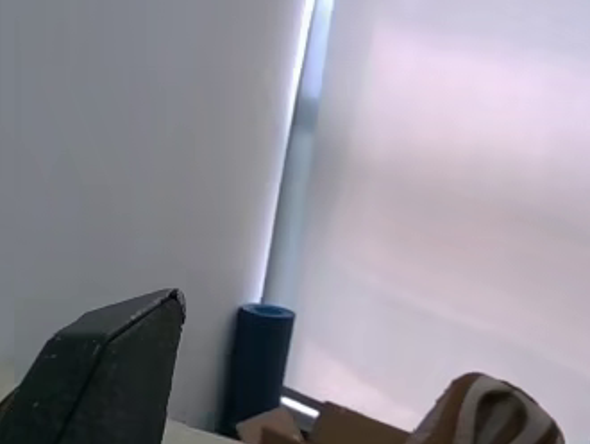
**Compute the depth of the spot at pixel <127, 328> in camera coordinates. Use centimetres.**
Close to 8.4 centimetres.

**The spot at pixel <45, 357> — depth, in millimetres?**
Roughly 78 millimetres.

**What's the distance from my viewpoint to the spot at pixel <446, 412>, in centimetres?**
Close to 138.8 centimetres.

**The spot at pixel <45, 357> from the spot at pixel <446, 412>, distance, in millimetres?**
Looks like 1402 millimetres.

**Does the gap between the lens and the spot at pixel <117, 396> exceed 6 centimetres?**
Yes.

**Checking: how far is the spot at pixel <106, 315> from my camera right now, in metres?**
I'd estimate 0.088 metres.

